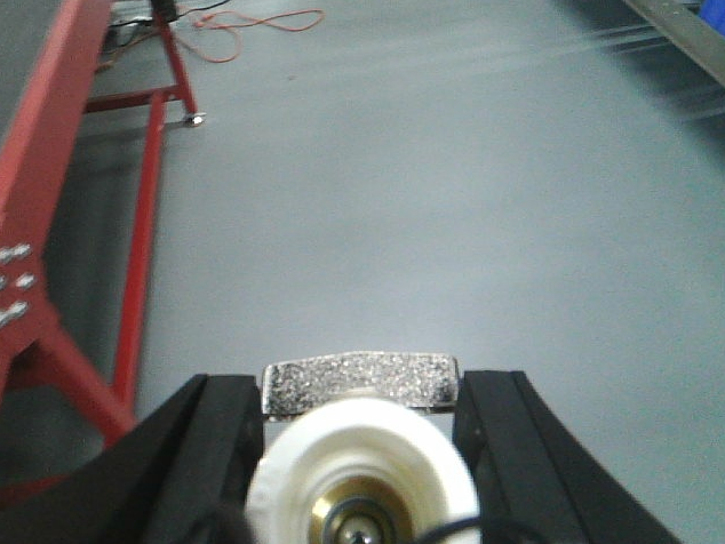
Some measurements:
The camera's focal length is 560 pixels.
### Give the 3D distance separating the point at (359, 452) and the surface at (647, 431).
4.0 ft

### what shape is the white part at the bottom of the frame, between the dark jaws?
round, like a ring

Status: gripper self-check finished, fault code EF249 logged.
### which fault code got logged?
EF249

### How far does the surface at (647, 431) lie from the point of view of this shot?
4.0 ft

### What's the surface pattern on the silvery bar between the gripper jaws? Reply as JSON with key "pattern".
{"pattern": "speckled"}

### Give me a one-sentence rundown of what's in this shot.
A gripper with dark jaws and a white round part with a brass-coloured centre is over a plain grey-green floor, with a red metal frame on the left and an orange cord near the top.

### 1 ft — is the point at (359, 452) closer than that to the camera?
yes

